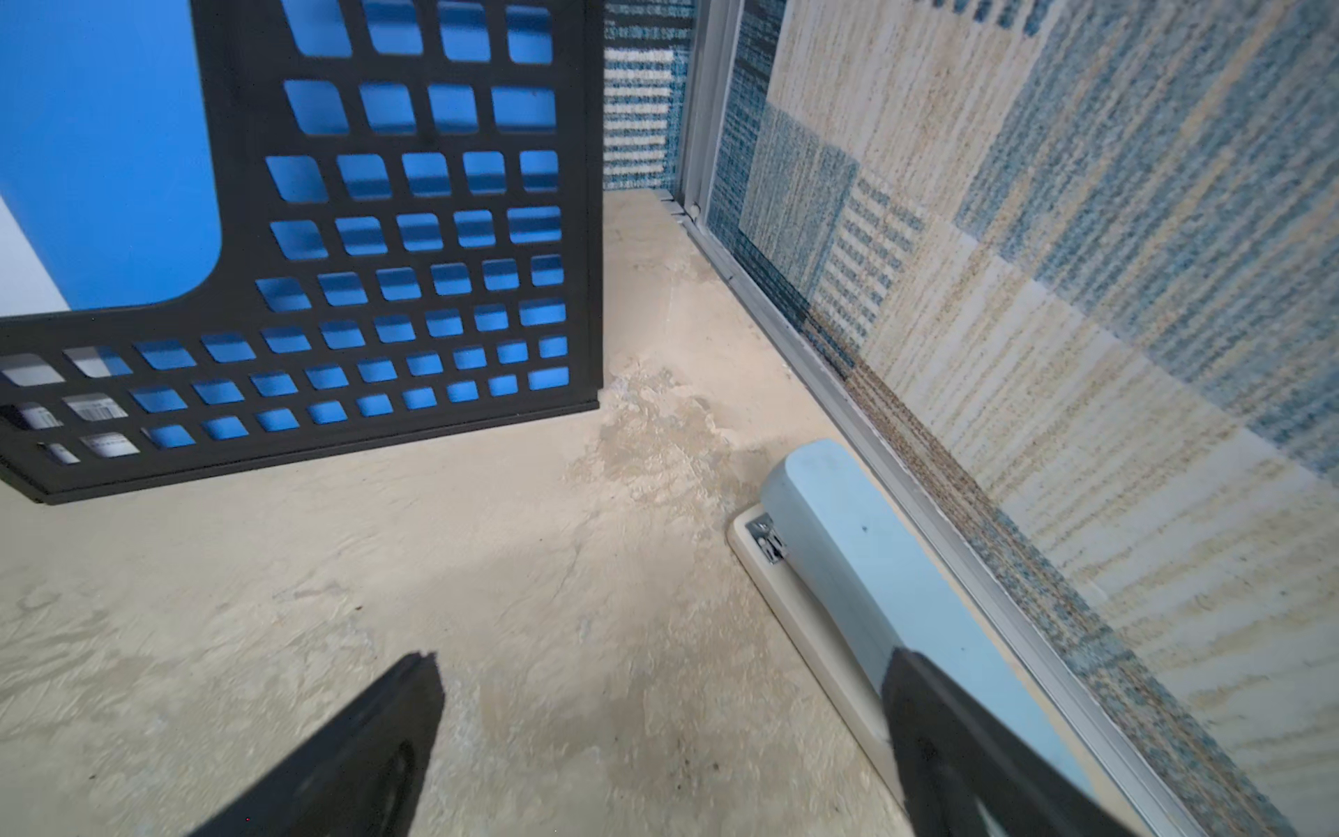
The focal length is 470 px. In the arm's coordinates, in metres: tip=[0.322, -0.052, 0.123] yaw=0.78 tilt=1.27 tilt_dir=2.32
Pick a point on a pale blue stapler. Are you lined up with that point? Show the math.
Pale blue stapler: pixel (855, 552)
Where the gripper would land if lowered vertically: (635, 797)
Offset right in the image ≈ 0.079 m
Offset up in the image ≈ 0.064 m
Image right, in the arm's axes = (cos(yaw), sin(yaw)) = (cos(0.78), sin(0.78)) = (0.711, 0.703)
Image up, in the arm's axes = (-sin(yaw), cos(yaw)) = (-0.703, 0.711)
Move = offset right · image right + offset up · image up = 0.079 · (0.711, 0.703) + 0.064 · (-0.703, 0.711) = (0.011, 0.101) m
New position = tip + move = (0.322, -0.052) + (0.011, 0.101) = (0.333, 0.049) m
Distance to move = √(0.011² + 0.101²) = 0.102 m
Lined up (within 0.02 m)? 0.102 ≥ 0.02, so no
